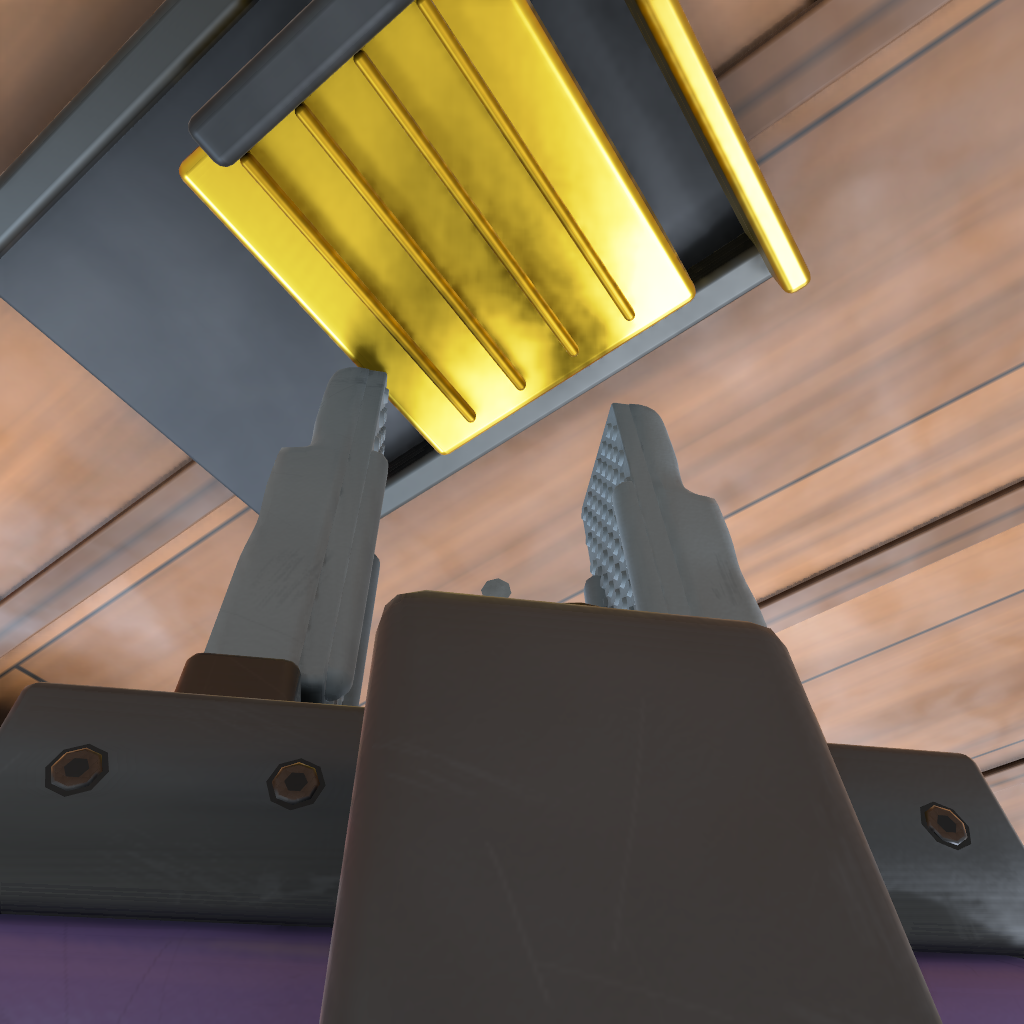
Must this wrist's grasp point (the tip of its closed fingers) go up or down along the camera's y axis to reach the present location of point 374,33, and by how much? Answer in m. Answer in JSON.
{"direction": "up", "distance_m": 0.052}

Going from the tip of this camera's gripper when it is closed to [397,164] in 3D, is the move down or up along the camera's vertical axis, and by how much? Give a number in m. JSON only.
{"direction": "up", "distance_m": 0.042}

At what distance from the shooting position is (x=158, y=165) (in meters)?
0.160

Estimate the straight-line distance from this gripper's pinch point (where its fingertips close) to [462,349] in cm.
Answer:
2.2

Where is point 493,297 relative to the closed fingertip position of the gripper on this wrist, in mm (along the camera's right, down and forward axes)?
(1, -25, -20)

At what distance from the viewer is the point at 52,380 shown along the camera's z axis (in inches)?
8.05

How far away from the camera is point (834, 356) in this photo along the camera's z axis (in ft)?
0.674

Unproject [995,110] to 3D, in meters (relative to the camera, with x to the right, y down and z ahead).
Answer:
(0.107, -0.089, 0.169)

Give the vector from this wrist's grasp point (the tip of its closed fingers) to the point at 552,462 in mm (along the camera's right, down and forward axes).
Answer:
(16, -1, 67)

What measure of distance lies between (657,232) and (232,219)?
0.072 metres

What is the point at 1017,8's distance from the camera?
6.20 inches

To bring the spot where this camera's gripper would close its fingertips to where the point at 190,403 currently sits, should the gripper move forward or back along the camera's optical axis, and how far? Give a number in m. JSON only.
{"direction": "forward", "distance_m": 0.037}

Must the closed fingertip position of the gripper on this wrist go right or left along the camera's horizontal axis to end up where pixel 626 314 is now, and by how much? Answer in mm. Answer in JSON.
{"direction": "right", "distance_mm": 25}

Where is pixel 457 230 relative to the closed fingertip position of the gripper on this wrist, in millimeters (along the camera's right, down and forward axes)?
(-5, -34, -27)

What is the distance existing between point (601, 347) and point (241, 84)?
72 millimetres

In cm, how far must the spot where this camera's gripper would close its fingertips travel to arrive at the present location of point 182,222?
8.4

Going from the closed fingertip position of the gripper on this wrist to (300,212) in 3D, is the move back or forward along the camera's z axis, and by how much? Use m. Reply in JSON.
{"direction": "back", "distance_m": 0.031}

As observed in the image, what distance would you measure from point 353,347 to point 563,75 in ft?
0.190

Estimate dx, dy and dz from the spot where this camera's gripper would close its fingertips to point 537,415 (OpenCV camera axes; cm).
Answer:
(1.0, -1.0, 2.9)

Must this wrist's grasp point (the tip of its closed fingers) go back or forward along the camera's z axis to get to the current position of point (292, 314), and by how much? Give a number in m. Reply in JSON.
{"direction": "forward", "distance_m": 0.023}
